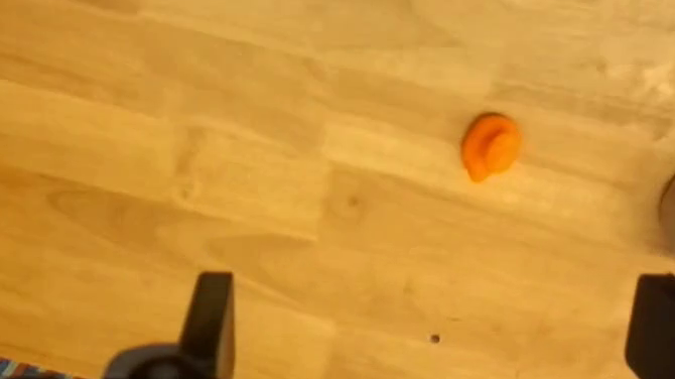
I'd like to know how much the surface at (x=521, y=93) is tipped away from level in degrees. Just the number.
0

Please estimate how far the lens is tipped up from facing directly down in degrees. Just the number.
25

